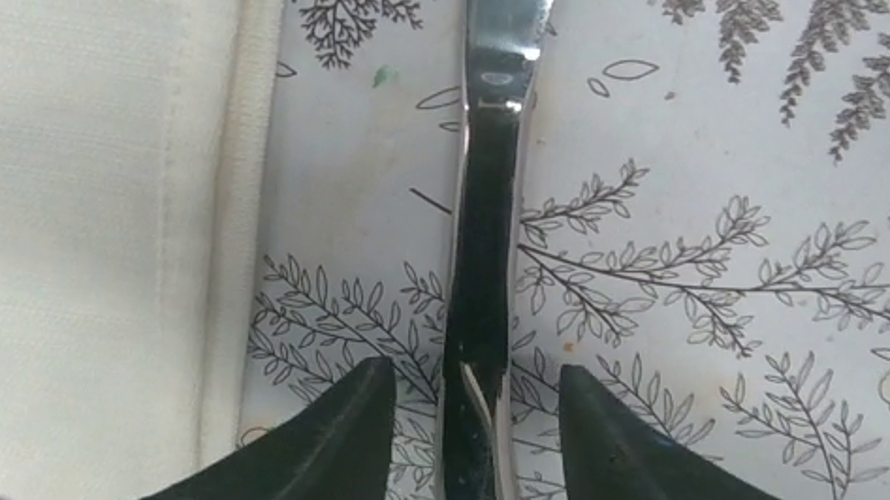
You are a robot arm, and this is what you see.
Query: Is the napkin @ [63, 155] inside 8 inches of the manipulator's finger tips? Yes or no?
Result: Yes
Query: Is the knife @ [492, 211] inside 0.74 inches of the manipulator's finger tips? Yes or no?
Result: No
